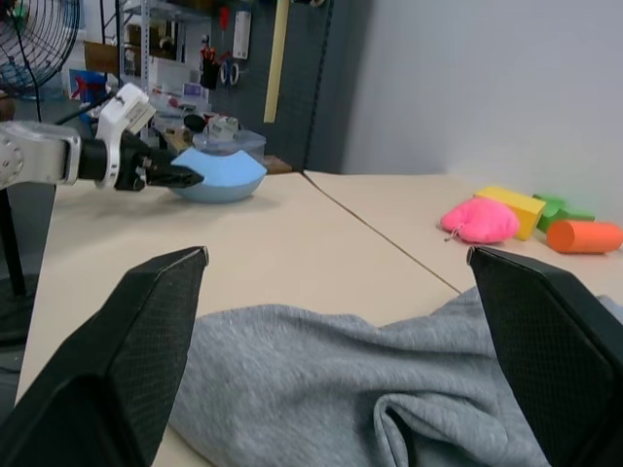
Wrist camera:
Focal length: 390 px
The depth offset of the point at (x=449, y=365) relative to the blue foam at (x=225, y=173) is -10.9 in.
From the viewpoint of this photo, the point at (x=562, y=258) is 21.5 in away.
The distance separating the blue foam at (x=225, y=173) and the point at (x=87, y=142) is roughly 6.9 in.
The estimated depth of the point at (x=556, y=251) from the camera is 22.4 in.
